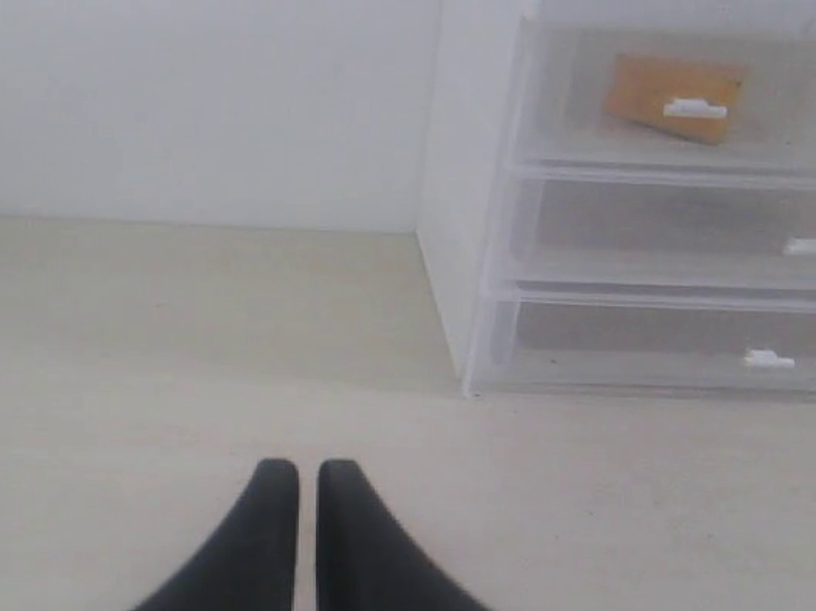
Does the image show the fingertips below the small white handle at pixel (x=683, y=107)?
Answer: Yes
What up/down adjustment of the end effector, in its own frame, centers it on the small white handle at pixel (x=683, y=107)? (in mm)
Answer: up by 44
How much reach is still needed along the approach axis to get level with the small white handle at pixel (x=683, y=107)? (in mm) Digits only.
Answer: 310
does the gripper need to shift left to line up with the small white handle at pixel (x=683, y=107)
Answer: No
